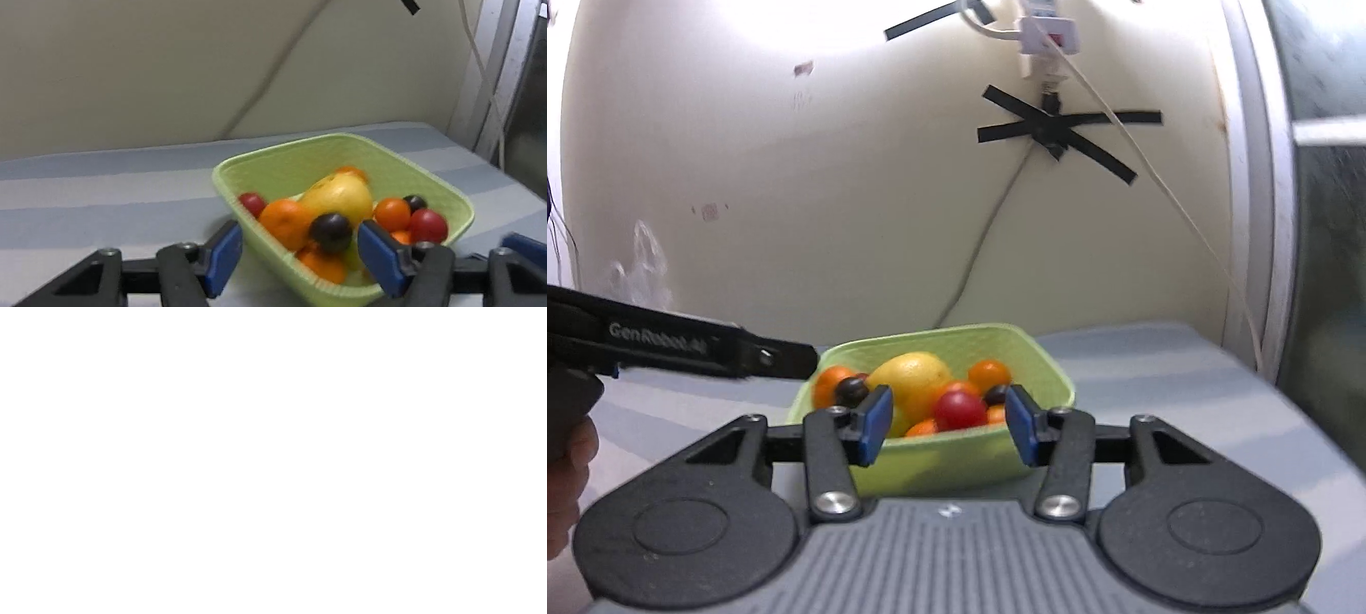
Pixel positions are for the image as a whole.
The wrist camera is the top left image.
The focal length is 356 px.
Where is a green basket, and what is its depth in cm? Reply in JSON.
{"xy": [458, 200], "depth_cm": 28.0}
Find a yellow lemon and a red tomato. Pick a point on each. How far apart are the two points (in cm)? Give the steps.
Yellow lemon: at (337, 195), depth ~ 24.7 cm
Red tomato: at (428, 226), depth ~ 22.9 cm
Difference across the image ~ 6.5 cm
Depth difference = 24.7 - 22.9 = 1.8 cm
Distance = sqrt(difference across the image**2 + depth difference**2) = sqrt(6.5**2 + 1.8**2) = 6.7 cm
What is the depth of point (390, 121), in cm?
55.9
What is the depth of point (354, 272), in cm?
24.8
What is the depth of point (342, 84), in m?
0.492
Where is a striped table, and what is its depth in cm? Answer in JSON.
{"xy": [58, 190], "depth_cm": 29.6}
